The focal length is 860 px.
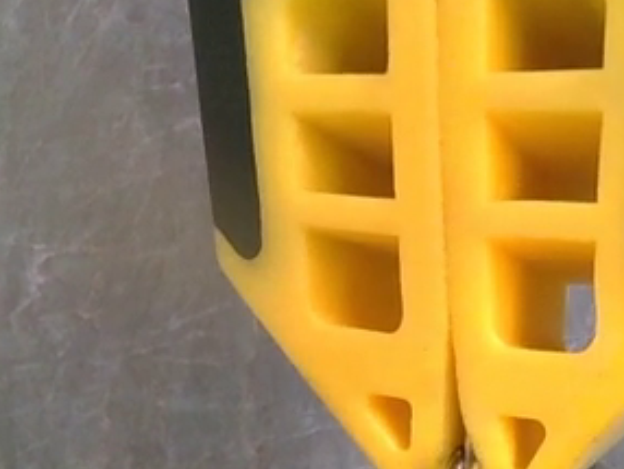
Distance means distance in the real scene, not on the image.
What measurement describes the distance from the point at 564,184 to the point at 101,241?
12.07 inches

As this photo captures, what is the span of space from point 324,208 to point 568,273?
0.086 feet

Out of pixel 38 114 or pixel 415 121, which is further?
pixel 38 114

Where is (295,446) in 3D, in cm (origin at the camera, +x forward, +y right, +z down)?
(29.6, -0.5, 7.3)

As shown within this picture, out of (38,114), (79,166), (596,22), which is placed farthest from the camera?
(38,114)

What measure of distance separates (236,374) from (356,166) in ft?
0.773

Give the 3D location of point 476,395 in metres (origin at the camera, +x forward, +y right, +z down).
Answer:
(0.081, 0.016, 0.016)

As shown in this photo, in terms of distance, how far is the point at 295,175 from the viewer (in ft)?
0.285

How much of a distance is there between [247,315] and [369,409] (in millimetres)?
248

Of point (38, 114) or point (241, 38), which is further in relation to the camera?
point (38, 114)

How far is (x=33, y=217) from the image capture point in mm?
388

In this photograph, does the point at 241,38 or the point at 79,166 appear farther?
the point at 79,166

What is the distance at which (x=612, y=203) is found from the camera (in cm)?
7.1

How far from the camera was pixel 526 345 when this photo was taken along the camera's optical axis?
86 mm

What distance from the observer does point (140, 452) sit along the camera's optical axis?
0.308 meters

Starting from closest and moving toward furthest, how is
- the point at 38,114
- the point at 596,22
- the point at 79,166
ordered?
the point at 596,22 → the point at 79,166 → the point at 38,114

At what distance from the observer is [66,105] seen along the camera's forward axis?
1.402ft

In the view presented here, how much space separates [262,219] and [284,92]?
13 mm

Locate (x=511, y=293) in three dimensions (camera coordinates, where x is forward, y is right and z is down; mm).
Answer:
(83, 20, 6)

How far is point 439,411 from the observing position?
0.272 ft

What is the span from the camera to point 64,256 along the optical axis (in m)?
0.370

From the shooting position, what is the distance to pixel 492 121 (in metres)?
0.076

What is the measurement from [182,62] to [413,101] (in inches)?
14.36
